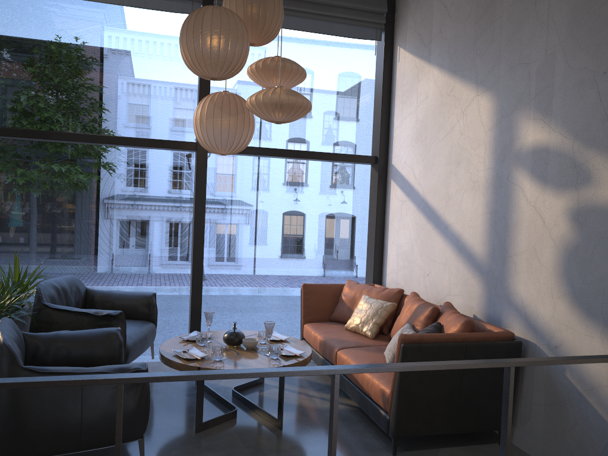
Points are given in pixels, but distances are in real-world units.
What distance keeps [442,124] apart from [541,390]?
221 cm

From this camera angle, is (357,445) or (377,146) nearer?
(357,445)

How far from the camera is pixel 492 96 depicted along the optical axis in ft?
12.2

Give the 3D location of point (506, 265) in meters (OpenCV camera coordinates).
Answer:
(1.35, 0.25, 3.52)

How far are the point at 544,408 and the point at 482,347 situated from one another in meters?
0.51

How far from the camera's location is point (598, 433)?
275 centimetres

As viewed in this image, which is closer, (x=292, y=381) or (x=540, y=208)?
(x=540, y=208)

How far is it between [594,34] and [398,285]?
2789 millimetres

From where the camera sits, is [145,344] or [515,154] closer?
[515,154]

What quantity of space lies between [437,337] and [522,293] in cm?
69

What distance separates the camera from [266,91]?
3.57 meters

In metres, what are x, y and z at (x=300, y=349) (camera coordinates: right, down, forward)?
(-0.03, 0.89, 3.85)

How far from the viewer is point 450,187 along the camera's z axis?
4219 millimetres

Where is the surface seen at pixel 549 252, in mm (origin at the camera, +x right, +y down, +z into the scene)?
(1462, 147, 3136)

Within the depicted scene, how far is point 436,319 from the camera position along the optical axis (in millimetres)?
3743

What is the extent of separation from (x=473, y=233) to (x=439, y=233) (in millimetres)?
488

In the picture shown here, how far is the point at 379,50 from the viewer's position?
543 cm

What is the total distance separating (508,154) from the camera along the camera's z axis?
3.53 metres

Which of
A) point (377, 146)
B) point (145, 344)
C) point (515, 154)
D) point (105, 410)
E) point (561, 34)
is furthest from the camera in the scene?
point (377, 146)

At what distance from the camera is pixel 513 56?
138 inches

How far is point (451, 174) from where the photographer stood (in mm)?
4208

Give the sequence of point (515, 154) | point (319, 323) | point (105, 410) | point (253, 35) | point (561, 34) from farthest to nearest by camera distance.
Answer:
1. point (319, 323)
2. point (253, 35)
3. point (515, 154)
4. point (561, 34)
5. point (105, 410)

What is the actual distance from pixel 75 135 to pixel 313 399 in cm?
303
